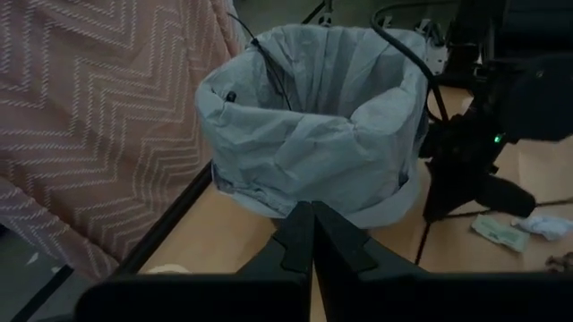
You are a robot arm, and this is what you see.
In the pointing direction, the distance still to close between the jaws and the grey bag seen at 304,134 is 0.110 m.
